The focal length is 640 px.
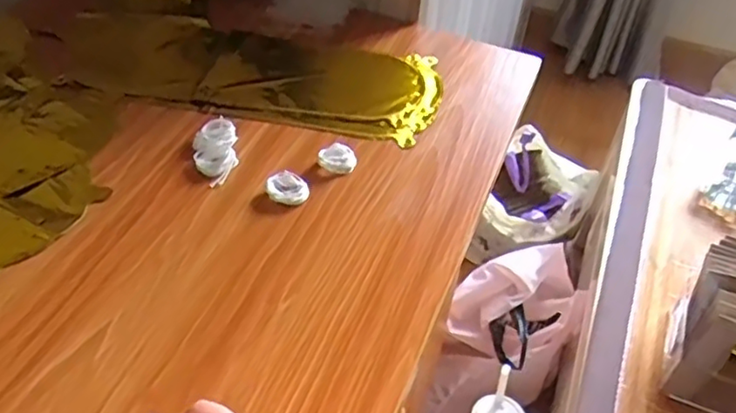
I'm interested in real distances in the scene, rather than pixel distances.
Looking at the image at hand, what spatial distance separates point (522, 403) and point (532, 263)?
23.5cm

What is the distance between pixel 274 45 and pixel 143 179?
9.11 inches

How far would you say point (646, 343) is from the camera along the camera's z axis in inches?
32.94

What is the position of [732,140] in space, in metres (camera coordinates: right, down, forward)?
(0.594, -0.107, 1.035)

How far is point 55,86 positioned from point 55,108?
0.033m

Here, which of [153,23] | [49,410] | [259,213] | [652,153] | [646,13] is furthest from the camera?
[646,13]

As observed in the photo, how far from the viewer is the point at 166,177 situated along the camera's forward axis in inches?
20.46

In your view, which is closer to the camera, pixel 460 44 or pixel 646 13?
pixel 460 44

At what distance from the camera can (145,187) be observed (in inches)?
20.04

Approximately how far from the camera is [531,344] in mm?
1064

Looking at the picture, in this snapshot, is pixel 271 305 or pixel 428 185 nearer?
pixel 271 305

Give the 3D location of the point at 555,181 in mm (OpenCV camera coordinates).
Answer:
(409, -54, 1390)

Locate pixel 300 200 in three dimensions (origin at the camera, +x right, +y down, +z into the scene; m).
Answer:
(-0.054, -0.005, 0.507)

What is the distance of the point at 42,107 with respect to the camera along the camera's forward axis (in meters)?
0.572

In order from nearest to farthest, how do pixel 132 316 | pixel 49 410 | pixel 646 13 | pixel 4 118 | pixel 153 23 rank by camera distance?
1. pixel 49 410
2. pixel 132 316
3. pixel 4 118
4. pixel 153 23
5. pixel 646 13

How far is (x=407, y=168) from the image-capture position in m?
0.541

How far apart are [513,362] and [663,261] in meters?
0.299

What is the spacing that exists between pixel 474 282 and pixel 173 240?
0.750 metres

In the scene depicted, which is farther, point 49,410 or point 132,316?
point 132,316

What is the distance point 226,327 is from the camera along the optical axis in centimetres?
42.9

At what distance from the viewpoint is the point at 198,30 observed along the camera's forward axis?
662 mm

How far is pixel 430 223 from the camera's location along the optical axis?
1.650 feet

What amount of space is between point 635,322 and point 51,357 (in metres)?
0.726
